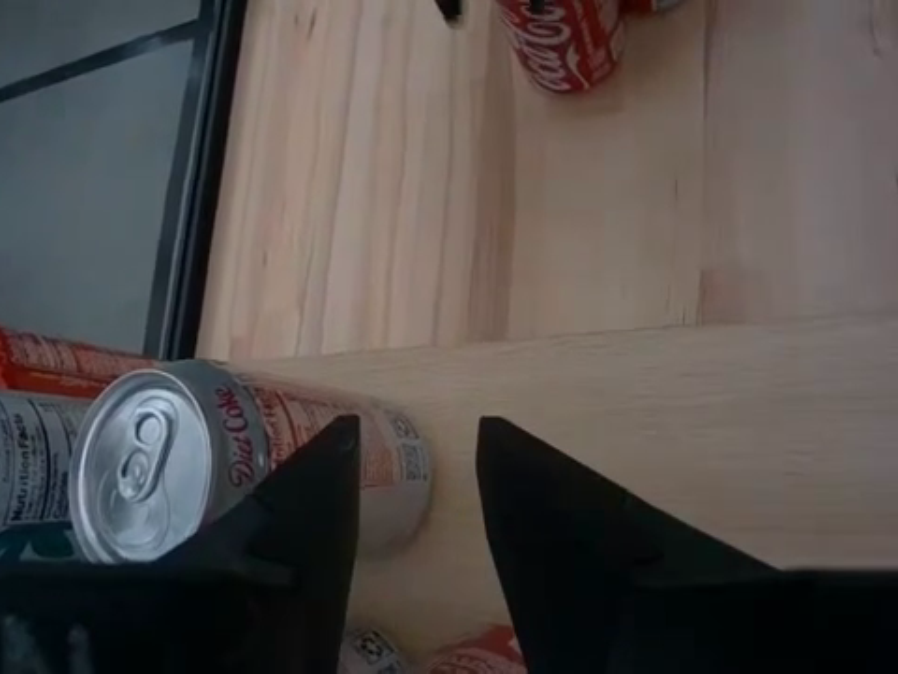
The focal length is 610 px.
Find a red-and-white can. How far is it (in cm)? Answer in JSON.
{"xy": [571, 36], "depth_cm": 35.4}
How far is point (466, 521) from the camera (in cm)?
23.6
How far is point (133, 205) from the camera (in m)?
1.980
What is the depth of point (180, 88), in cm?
198.8
